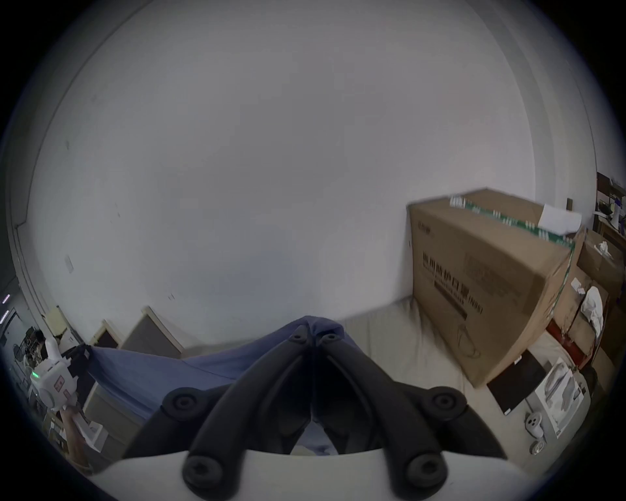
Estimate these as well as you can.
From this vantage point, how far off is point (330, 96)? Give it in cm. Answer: Looks like 49.9 cm.
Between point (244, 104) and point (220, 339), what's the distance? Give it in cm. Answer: Close to 115.6 cm.
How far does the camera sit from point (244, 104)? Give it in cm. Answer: Its depth is about 49.0 cm.
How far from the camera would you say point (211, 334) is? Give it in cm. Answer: It's 89.7 cm away.
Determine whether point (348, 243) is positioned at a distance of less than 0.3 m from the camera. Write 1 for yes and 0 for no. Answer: 0
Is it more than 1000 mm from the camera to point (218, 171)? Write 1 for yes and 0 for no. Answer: 0
